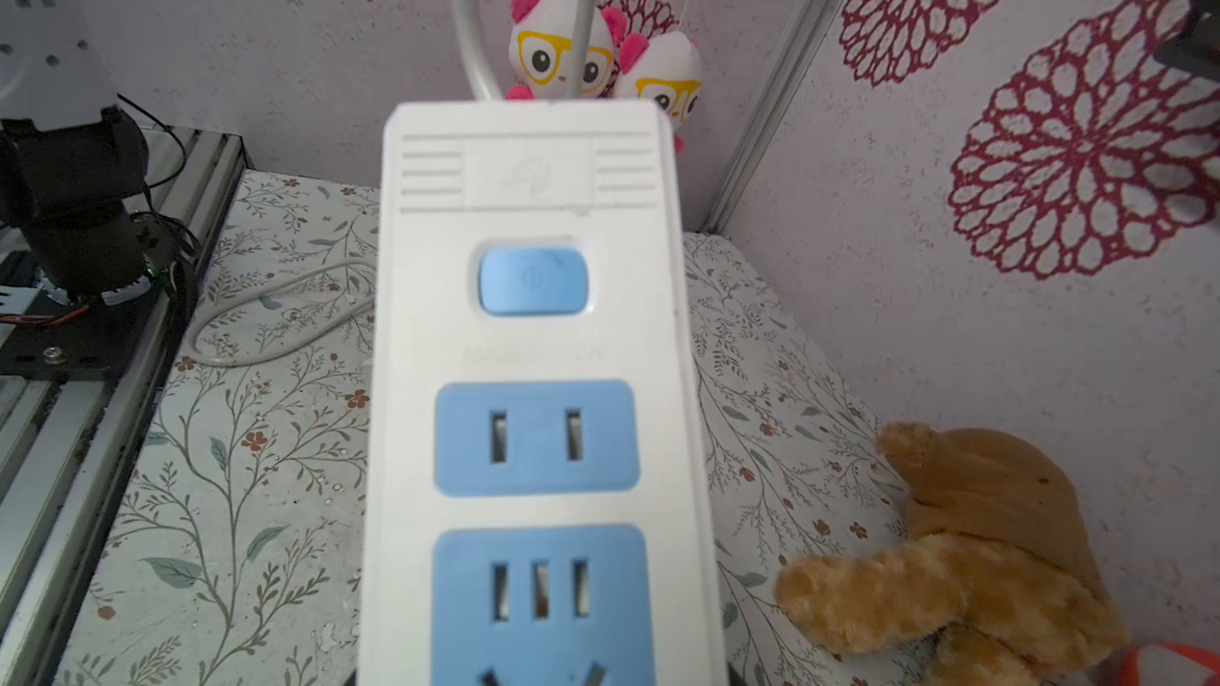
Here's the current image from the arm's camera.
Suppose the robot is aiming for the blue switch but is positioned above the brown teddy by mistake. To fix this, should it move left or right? left
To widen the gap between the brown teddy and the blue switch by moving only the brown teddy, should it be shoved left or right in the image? right
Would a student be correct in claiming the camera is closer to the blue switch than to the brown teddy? yes
